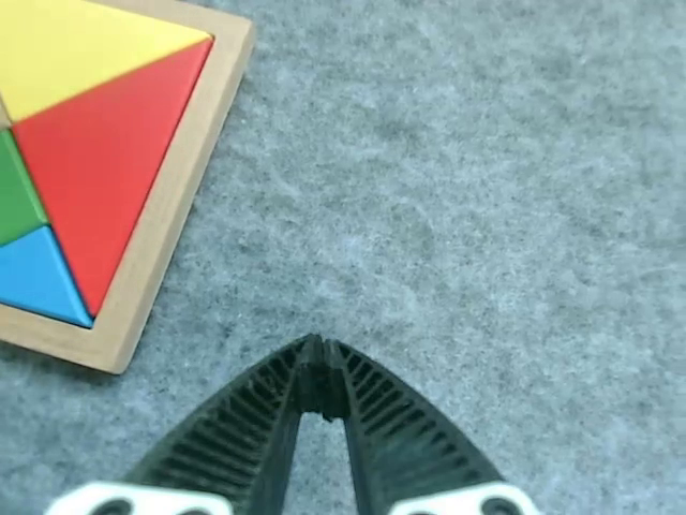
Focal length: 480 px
Q1. The tray at (162,225) is how far from the camera?
A. 1.1 inches
B. 3.3 inches
C. 1.9 inches
D. 5.7 inches
A1. D

Q2. Which is the closer of the two, the spot at pixel (167,481) or the spot at pixel (392,81)?
A. the spot at pixel (392,81)
B. the spot at pixel (167,481)
A2. B

Q3. How far is the spot at pixel (272,334) from me, looking through this camera?
A. 5.8 inches
B. 2.7 inches
A3. A

Q4. what is distance between the spot at pixel (272,334) and the tray at (162,225)
A. 0.9 inches
B. 3.9 inches
C. 0.4 inches
D. 1.8 inches
A4. D

Q5. Camera-to-spot at pixel (504,340) range?
A. 1.3 inches
B. 12.2 inches
C. 2.8 inches
D. 5.8 inches
A5. D

Q6. How far back from the lens is the spot at pixel (467,157)?
A. 6.4 inches
B. 3.5 inches
A6. A

Q7. how far is it the spot at pixel (92,269) to the spot at pixel (392,81)
A. 4.5 inches
B. 9.0 inches
C. 37.0 inches
D. 18.3 inches
A7. A

